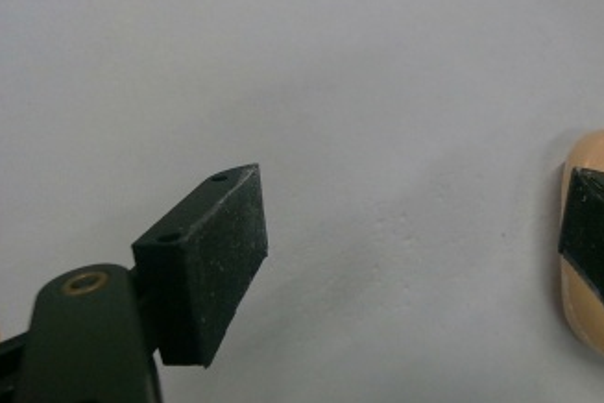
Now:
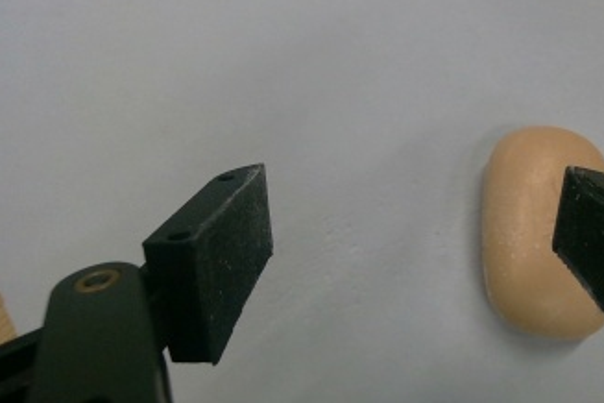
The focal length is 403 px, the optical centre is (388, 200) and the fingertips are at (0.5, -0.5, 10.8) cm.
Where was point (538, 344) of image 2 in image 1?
out of view
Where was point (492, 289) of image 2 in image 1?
[573, 302]
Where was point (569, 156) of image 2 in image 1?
out of view
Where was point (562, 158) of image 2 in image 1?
out of view
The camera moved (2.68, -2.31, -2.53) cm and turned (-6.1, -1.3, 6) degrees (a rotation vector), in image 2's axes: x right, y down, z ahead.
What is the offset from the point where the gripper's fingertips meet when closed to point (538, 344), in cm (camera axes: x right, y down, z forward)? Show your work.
In image 1: out of view, so can't triangulate
Estimated depth ≈ 17.0 cm
Right of the camera = (x - centre x) * depth / focal length = (538 - 388) * 17.0 / 403 = 6.3 cm
Down from the camera = (y - centre y) * depth / focal length = (344 - 200) * 17.0 / 403 = 6.1 cm
Offset = (right, down, depth) - fingertips = (6.3, 6.1, 17.0) - (0.5, -0.5, 10.8) = (5.8, 6.6, 6.2) cm
Is that point where the fingertips would close? no
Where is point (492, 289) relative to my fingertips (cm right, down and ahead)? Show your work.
In image 1: (573, 302)
Lens distortion: small
Without the rotation = (573, 302) rotated by (6.1, 1.3, -6) degrees = (588, 238)
Parallax in x = 588 - 492 = 96 px
Pixels from centre = 588 - 388 = 200 px
Depth = (focal length * move right - pixels from centre * move ahead) / parallax = (403 * 2.68 - 200 * (-2.53)) / 96 = (1080.04 - (-506)) / 96 = 1586.04 / 96 = 16.5 cm
Right of the camera = (x - centre x) * depth / focal length = (492 - 388) * 16.5 / 403 = 4.3 cm
Down from the camera = (y - centre y) * depth / focal length = (289 - 200) * 16.5 / 403 = 3.6 cm
Offset = (right, down, depth) - fingertips = (4.3, 3.6, 16.5) - (0.5, -0.5, 10.8) = (3.8, 4.1, 5.7) cm
Is that point where the fingertips would close? no
